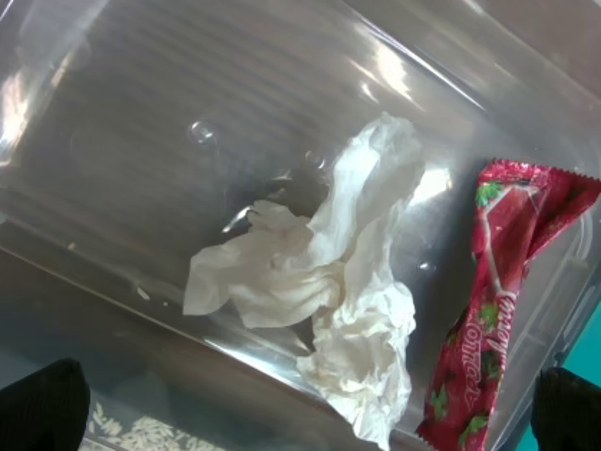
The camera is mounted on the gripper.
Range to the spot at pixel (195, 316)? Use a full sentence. The camera sees the spot at pixel (195, 316) at a depth of 217 mm.
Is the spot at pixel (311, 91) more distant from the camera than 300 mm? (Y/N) N
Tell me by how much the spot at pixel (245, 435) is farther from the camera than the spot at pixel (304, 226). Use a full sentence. With the spot at pixel (304, 226) set to zero depth, the spot at pixel (245, 435) sits at 46 mm.
